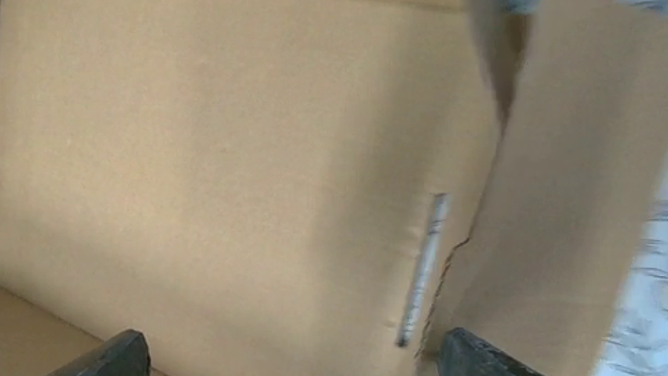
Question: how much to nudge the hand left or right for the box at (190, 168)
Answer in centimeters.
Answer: Should be 4.6 cm to the left.

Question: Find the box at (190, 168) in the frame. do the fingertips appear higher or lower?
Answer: The fingertips are lower in the frame.

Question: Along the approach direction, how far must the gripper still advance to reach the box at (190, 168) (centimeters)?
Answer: It's 12.2 cm.

